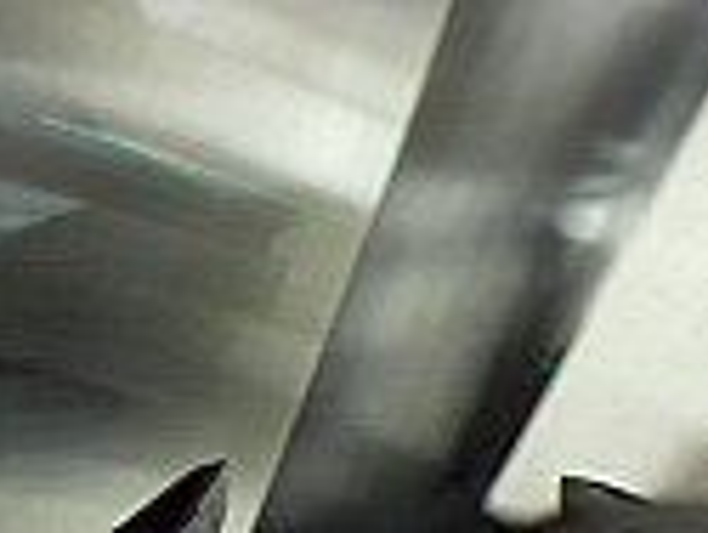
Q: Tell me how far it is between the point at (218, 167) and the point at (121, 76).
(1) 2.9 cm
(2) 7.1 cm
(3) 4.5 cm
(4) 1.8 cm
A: (3)
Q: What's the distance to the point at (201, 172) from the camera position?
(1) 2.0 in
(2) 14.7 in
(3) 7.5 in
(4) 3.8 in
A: (3)
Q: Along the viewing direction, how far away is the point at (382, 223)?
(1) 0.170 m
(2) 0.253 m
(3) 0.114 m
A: (2)
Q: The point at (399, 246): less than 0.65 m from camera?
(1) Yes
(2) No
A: (1)
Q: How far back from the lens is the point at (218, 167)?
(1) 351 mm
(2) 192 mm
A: (2)
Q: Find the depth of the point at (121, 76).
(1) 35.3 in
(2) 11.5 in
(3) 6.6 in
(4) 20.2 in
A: (3)
